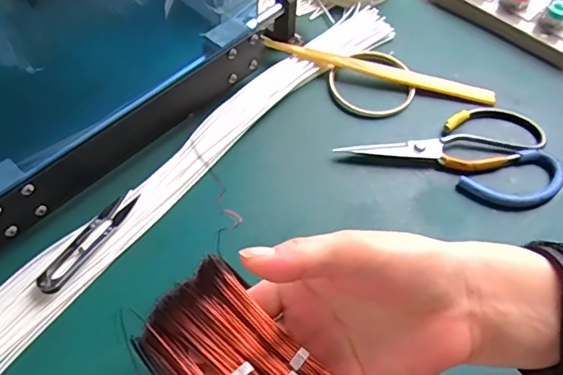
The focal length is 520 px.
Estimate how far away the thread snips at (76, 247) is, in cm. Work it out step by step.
Opposite edges: (136, 194), (41, 292)
True size ≈ 10.5 cm
Size in the image = √((136 − 41)² + (292 − 194)²) = 136 px
Distance = focal length × true size / size in the image = 520 × 10.5 / 136 = 40.1 cm
